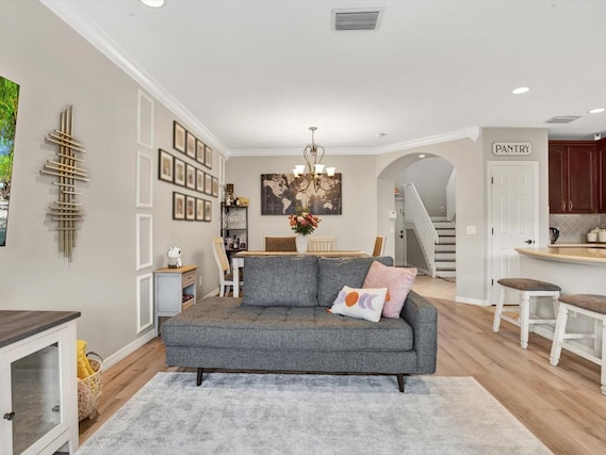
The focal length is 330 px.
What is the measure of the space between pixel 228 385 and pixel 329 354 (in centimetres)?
78

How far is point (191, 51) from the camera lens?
2801mm

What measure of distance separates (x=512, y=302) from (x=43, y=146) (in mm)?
5861

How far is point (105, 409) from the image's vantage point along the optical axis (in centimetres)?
211

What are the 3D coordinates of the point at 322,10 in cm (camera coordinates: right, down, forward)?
(13, -150, 228)

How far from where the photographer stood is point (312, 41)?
2644 mm

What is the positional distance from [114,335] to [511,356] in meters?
3.53

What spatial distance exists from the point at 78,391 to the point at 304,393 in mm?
1381

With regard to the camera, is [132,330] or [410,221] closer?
[132,330]

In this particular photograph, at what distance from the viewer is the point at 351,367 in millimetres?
2352

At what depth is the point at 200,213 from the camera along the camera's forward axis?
4902 mm

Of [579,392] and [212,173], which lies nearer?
[579,392]

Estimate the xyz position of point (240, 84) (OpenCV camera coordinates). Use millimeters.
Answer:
(-656, -1486, 3446)

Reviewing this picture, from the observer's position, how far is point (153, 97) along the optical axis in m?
3.46

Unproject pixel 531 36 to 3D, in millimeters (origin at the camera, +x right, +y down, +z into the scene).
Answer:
(1793, -1493, 2611)

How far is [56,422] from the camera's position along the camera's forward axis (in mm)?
1576

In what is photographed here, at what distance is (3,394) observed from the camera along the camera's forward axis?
1.28 metres

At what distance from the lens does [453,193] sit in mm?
9607

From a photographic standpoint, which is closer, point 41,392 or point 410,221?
point 41,392

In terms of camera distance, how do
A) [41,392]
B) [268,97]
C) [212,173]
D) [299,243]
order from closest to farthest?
1. [41,392]
2. [268,97]
3. [299,243]
4. [212,173]

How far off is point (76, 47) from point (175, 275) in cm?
211

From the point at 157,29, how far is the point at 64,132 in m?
1.03

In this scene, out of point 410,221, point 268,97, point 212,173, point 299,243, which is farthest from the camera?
point 410,221
